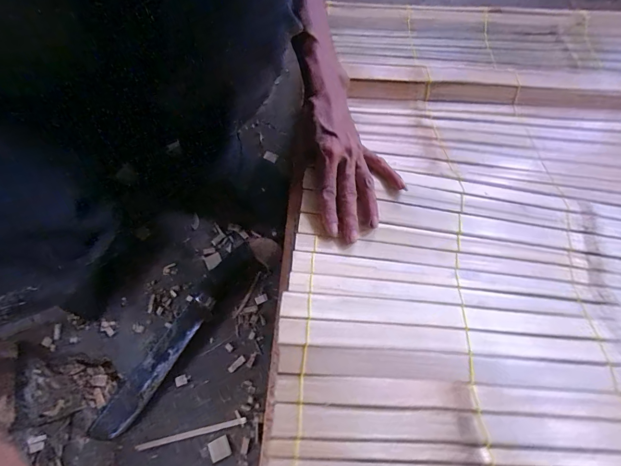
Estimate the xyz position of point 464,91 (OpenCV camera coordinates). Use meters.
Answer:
(0.255, -0.235, 0.565)

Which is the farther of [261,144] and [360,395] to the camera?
[261,144]

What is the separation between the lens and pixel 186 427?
0.438 m

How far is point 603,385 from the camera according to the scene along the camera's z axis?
32.4cm

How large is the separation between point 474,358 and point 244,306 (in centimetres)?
30.3

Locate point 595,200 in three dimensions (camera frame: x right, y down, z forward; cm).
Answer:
(36.9, -4.3, 44.0)

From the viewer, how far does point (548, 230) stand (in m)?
0.408

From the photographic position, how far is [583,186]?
452mm

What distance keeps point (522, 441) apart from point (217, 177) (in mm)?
512

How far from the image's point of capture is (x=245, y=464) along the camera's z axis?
0.418 meters

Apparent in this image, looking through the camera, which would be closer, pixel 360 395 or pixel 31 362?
pixel 360 395

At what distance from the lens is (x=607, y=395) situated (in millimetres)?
320

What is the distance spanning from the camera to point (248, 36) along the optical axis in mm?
557

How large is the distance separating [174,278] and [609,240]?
58.5cm

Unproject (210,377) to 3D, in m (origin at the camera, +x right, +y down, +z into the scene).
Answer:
(-0.135, 0.194, 0.457)

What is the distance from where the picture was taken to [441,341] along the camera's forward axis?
1.088 ft

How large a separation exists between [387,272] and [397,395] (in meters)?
0.119

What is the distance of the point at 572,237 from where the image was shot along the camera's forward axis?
0.413 metres

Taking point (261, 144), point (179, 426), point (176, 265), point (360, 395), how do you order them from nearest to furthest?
point (360, 395) < point (179, 426) < point (176, 265) < point (261, 144)

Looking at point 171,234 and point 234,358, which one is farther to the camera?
point 171,234

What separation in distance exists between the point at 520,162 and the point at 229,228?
43.6cm

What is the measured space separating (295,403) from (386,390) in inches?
3.27

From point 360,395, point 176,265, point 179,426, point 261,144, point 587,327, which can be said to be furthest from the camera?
point 261,144
